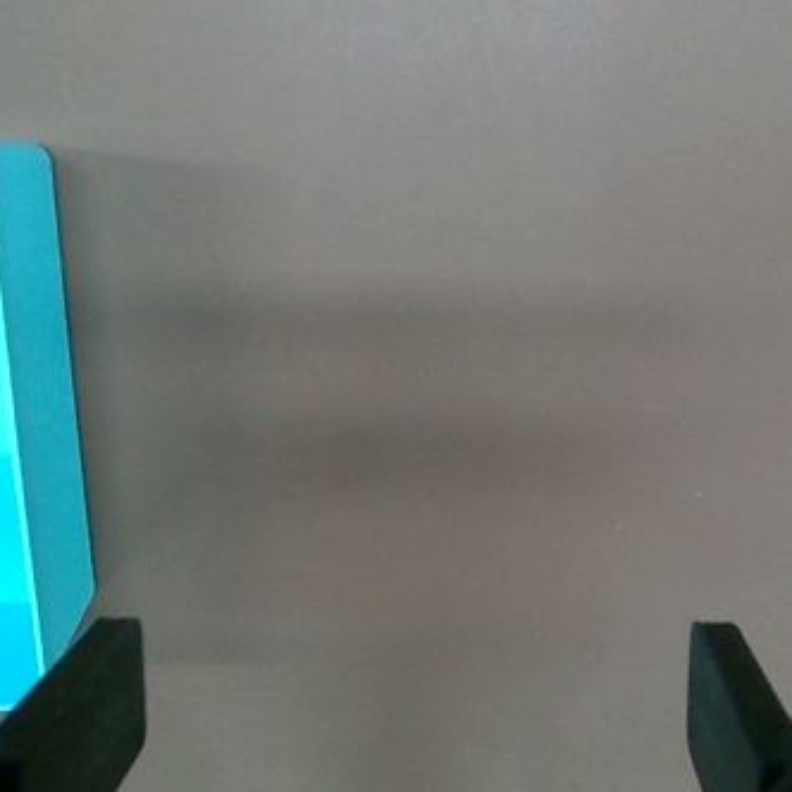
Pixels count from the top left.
> Q: lateral offset of the bin seen at 44,423 from the end effector's fingertips. Report lengths in cm. Answer in a sentence.
It comes to 24.2 cm left.
> The bin seen at 44,423 — how far ahead of the fingertips along the approach axis? Report lengths in cm. Tell me briefly.
36.3 cm or so.
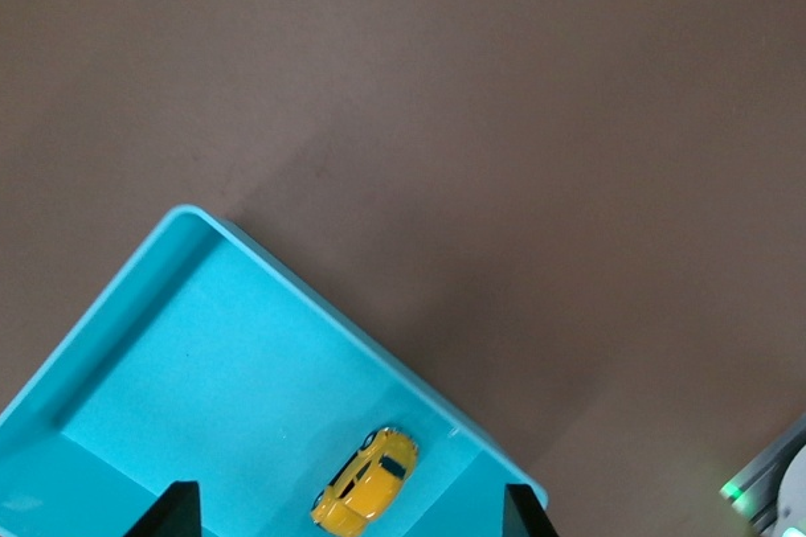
> Q: lateral offset of the bin seen at 117,361 from the end effector's fingertips. Report lengths in cm. Answer in a sentence.
It comes to 19.8 cm left.
> The bin seen at 117,361 — how far ahead of the fingertips along the approach axis? Report lengths in cm. Tell me briefly.
22.8 cm or so.
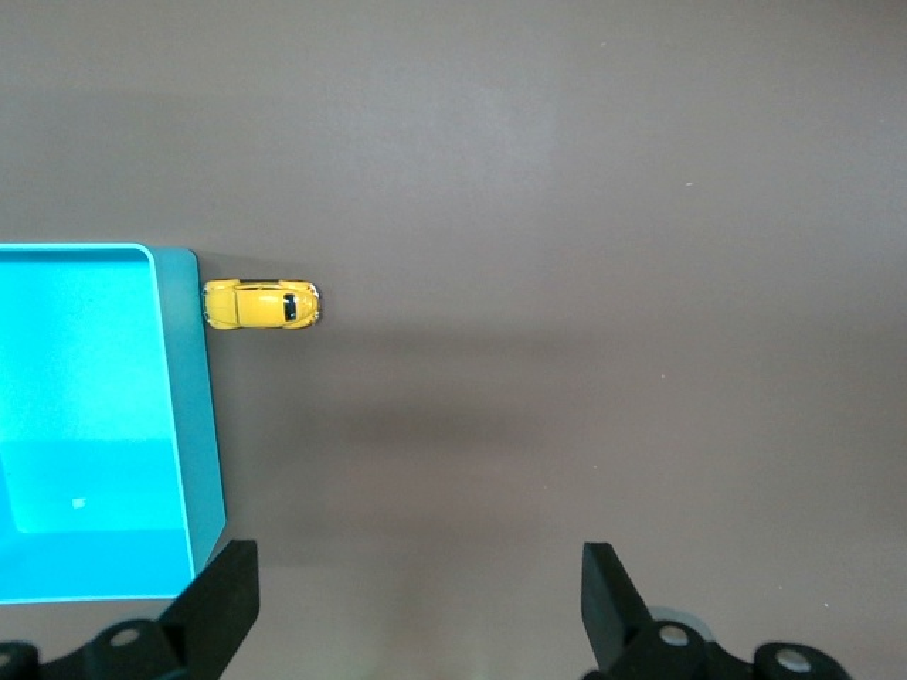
> Q: lateral offset of the bin seen at 182,411 from the end effector's fingertips. Report lengths in cm. Answer in a sentence.
It comes to 23.4 cm left.
> The bin seen at 182,411 — how far ahead of the fingertips along the approach axis? Report lengths in cm. Tell me briefly.
31.8 cm or so.
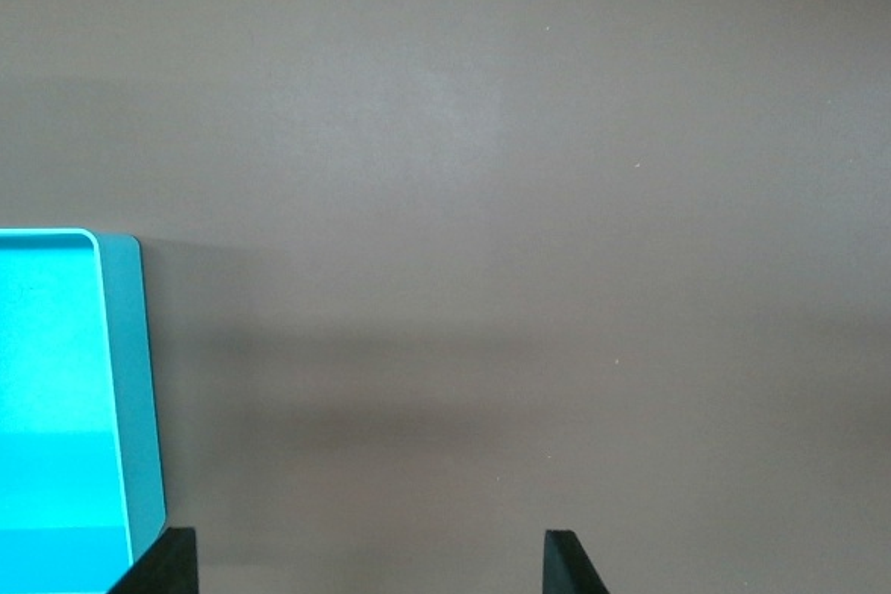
> Q: lateral offset of the bin seen at 135,390 from the end effector's fingertips. Report lengths in cm. Answer in a sentence.
It comes to 24.3 cm left.
> The bin seen at 135,390 — how far ahead of the fingertips along the approach axis? Report lengths in cm. Tell me briefly.
37.1 cm or so.
